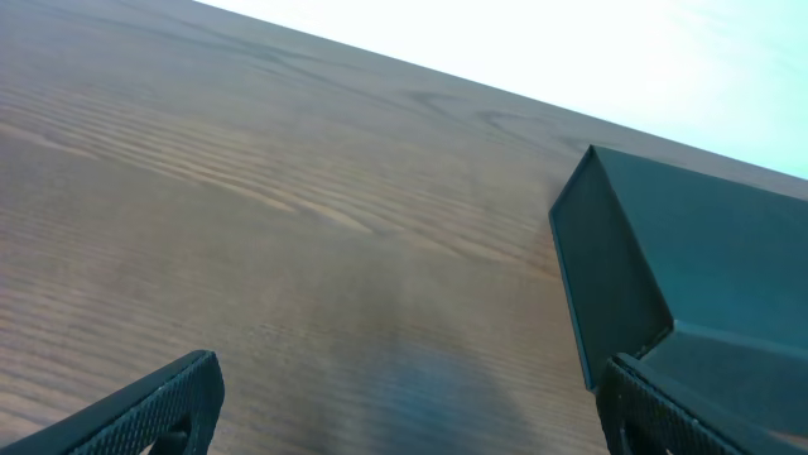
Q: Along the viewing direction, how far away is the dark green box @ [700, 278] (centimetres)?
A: 23.6
